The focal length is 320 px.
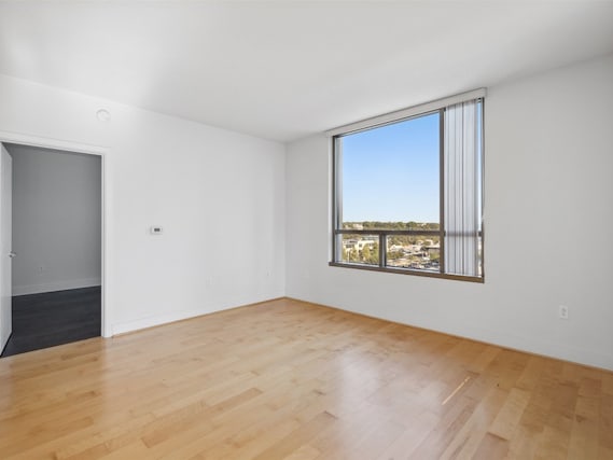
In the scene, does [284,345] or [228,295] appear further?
[228,295]

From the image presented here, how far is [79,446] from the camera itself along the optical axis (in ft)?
5.95

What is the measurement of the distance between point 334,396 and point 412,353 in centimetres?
113

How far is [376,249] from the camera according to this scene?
4.50 metres

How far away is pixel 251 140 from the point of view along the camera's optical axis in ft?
17.0

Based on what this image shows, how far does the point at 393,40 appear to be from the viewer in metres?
2.51

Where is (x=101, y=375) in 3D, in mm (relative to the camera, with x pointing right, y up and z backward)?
(-1720, -1222, -2702)

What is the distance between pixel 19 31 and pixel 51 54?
0.30 m

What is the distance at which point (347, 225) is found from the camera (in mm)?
4921

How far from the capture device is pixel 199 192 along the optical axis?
14.9 ft

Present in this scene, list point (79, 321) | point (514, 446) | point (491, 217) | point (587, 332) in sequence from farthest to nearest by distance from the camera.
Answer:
point (79, 321), point (491, 217), point (587, 332), point (514, 446)

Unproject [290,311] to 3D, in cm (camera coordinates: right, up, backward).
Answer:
(-24, -120, -469)

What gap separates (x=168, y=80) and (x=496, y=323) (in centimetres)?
414

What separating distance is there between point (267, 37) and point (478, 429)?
10.0 ft

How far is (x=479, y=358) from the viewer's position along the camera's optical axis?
2982mm

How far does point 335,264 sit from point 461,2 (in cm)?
350

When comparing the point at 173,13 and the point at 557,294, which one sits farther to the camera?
the point at 557,294

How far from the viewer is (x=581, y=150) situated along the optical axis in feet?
9.24

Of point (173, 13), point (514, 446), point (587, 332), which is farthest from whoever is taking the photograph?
point (587, 332)

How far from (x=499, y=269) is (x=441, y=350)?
1.02 metres

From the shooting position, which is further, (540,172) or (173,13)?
(540,172)

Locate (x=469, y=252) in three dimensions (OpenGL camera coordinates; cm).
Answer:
(180, -25, -352)

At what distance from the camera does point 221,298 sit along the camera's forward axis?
188 inches
